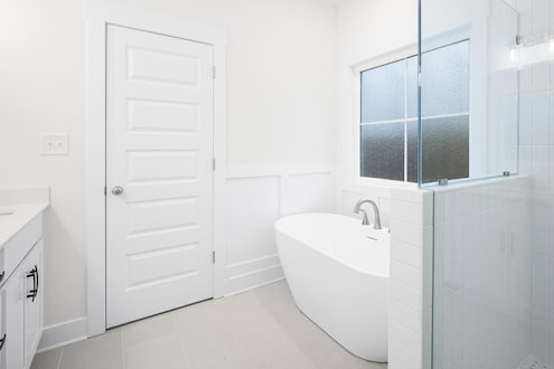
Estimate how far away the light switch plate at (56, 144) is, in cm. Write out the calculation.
Opposite edges: (40, 144), (69, 144)
Real size: about 17.0 cm
Size in the image = 69 - 40 = 29 px
Focal length: about 290 px
Depth = focal length * real size / size in the image = 290 * 17.0 / 29 = 170.0 cm
